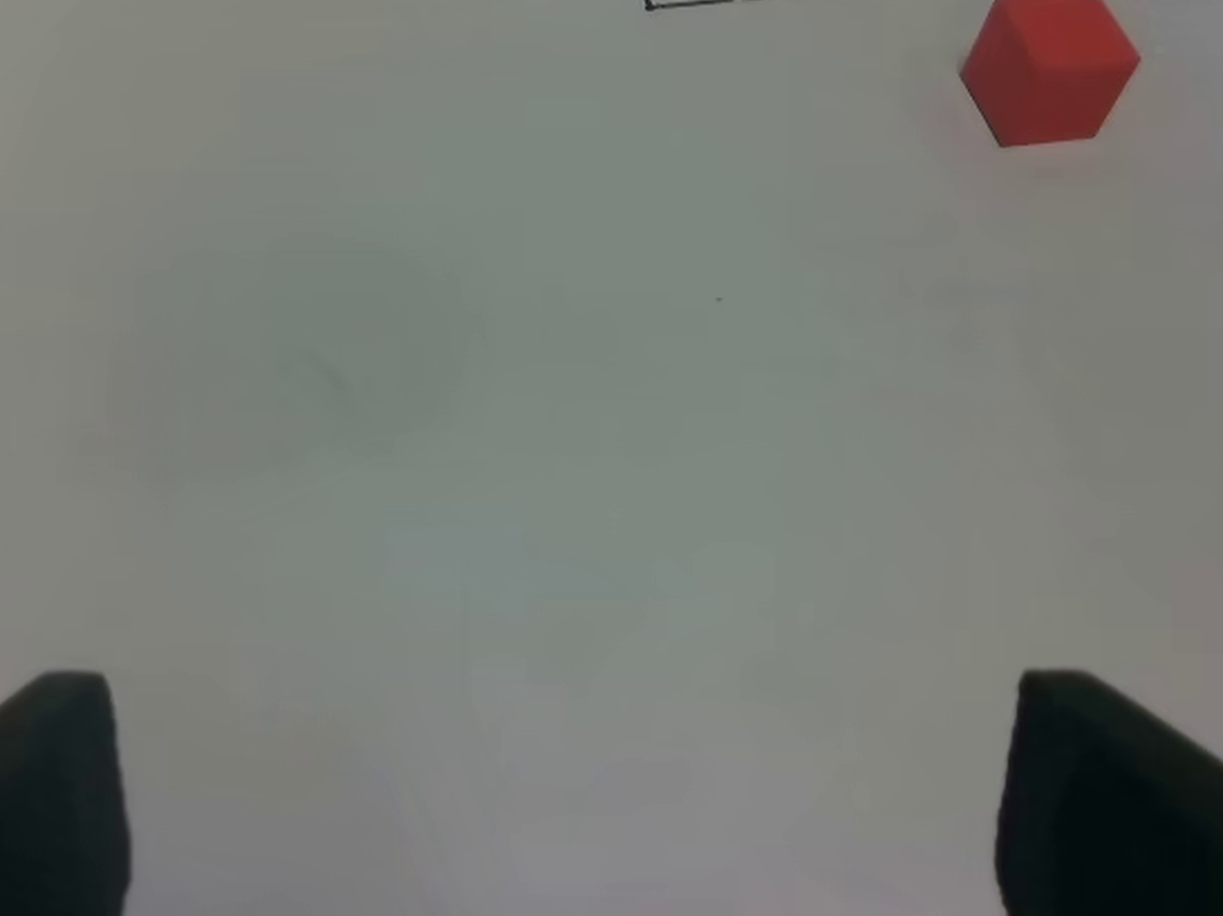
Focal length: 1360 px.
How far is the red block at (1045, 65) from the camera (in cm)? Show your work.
True size ≈ 6.0 cm
Endpoints: (961, 74), (1138, 56)
Apparent size = √((1138 − 961)² + (74 − 56)²) = 178 px
Distance = focal length × true size / apparent size = 1360 × 6.0 / 178 = 45.8 cm
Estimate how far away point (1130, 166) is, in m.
0.478
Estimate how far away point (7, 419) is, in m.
0.389
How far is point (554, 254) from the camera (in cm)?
43.8
